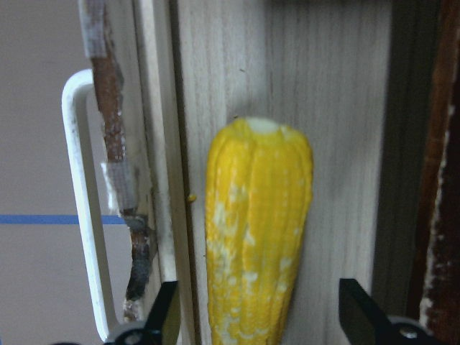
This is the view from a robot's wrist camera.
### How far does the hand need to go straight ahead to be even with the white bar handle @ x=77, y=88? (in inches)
0.7in

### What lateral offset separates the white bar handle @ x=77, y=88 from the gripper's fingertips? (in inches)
Left by 3.5in

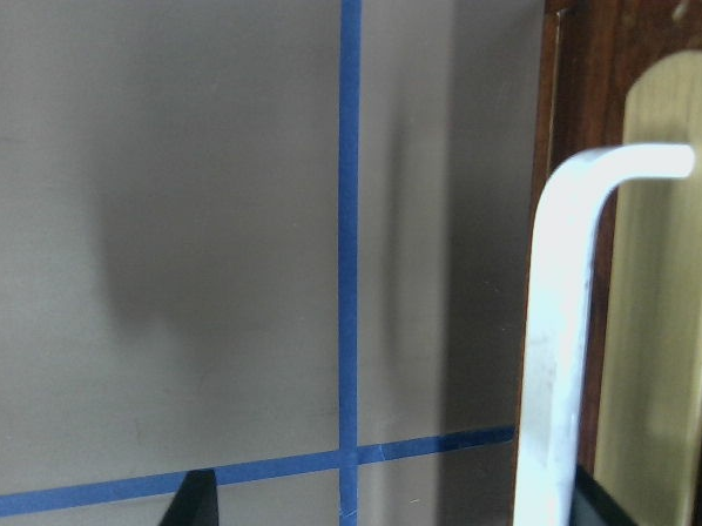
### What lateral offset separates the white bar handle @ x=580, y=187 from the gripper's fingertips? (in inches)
Right by 1.7in

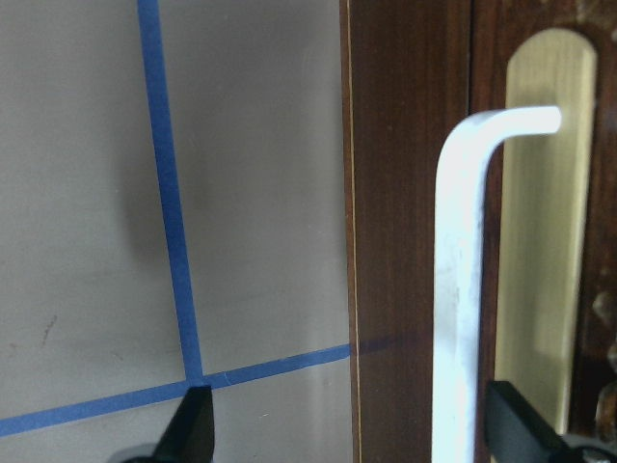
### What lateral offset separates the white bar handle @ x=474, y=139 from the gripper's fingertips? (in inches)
Right by 1.3in

